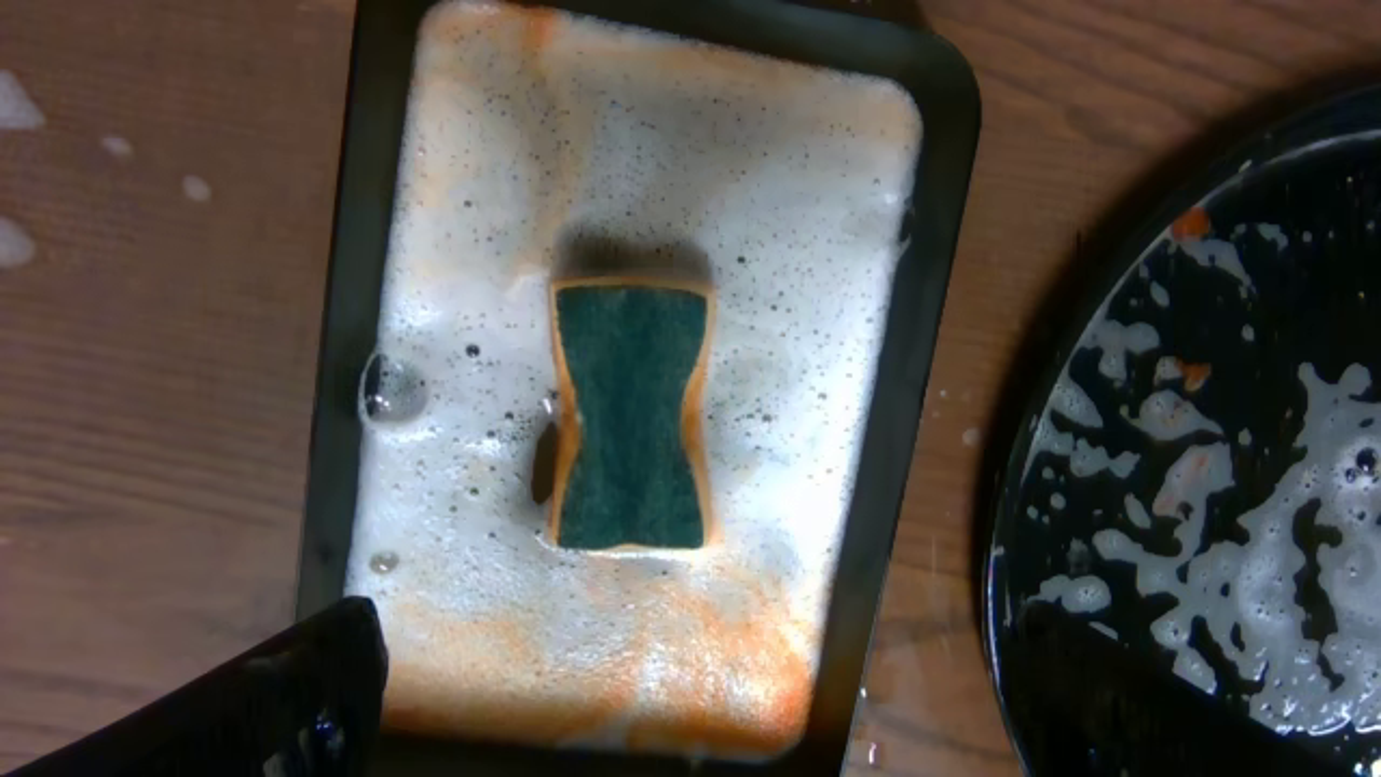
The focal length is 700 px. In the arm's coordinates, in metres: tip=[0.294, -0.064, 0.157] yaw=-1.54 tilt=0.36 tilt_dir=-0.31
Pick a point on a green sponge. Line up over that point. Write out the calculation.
Green sponge: pixel (629, 417)
Where the gripper would land: (641, 446)
Offset right in the image: about -0.004 m
Offset up in the image: about 0.010 m
Image right, in the arm's axes = (cos(yaw), sin(yaw)) = (cos(-1.54), sin(-1.54)) = (0.031, -1.000)
Image up, in the arm's axes = (-sin(yaw), cos(yaw)) = (1.000, 0.031)
Move = offset right * image right + offset up * image up = -0.004 * (0.031, -1.000) + 0.010 * (1.000, 0.031) = (0.010, 0.004) m
Target = tip + move = (0.294, -0.064) + (0.010, 0.004) = (0.304, -0.060) m
Distance to move = sqrt(0.010^2 + 0.004^2) = 0.011 m
Lined up before moving (within 0.02 m)? 0.011 < 0.02, so yes
